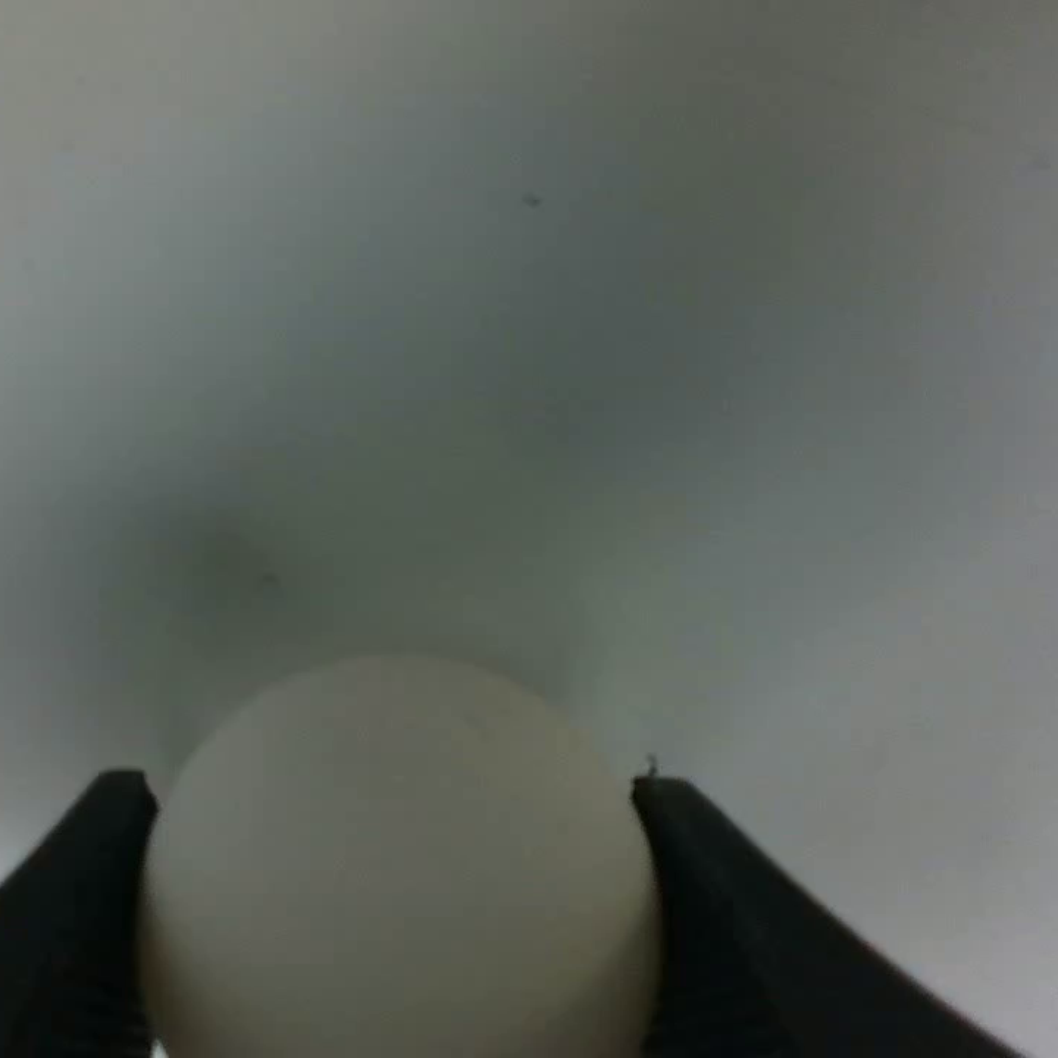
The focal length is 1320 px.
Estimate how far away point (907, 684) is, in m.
0.136
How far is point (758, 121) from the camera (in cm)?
13.1
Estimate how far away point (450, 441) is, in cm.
13.2
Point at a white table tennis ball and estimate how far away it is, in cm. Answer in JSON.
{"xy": [398, 886], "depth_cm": 9.9}
